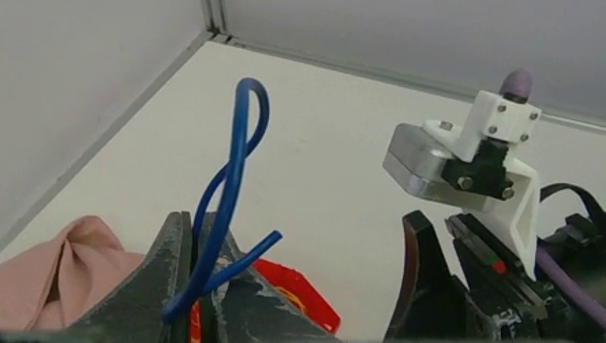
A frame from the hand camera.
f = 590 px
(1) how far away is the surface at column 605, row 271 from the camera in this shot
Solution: About 29.2 centimeters
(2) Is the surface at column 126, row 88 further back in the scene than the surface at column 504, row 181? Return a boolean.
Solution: True
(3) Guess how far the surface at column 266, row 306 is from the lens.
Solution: About 8.7 centimeters
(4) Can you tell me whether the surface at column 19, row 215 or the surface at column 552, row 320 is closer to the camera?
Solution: The surface at column 552, row 320
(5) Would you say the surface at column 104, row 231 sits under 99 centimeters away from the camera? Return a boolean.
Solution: True
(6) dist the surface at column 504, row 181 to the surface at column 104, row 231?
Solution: About 49.7 centimeters
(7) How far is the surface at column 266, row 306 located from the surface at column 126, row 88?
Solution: About 83.0 centimeters
